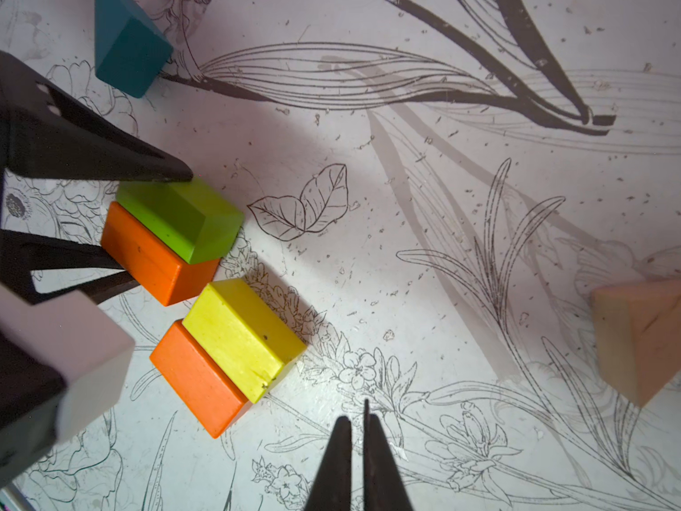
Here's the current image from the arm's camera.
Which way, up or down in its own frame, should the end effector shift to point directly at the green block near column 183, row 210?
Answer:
up
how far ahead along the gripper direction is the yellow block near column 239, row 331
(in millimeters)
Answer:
approx. 64 mm
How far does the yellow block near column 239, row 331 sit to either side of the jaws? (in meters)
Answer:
left: 0.062 m
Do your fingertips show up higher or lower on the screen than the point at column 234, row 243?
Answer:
lower
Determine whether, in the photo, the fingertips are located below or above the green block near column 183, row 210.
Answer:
below
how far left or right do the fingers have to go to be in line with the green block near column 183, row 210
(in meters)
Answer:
left: 0.092 m
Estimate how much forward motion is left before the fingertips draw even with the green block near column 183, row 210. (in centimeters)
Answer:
approx. 9.1 cm
